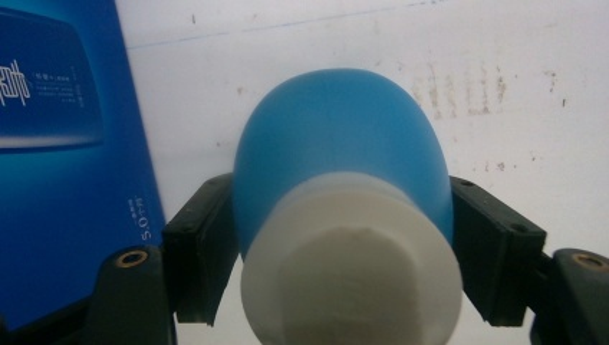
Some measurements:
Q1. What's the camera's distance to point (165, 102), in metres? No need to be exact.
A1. 0.24 m

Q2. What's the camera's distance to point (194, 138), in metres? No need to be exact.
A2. 0.25 m

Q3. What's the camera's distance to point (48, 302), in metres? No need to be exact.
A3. 0.16 m

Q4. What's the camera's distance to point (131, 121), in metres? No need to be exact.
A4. 0.23 m

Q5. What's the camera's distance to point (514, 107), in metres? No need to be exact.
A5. 0.23 m

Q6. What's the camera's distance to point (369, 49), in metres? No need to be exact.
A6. 0.22 m

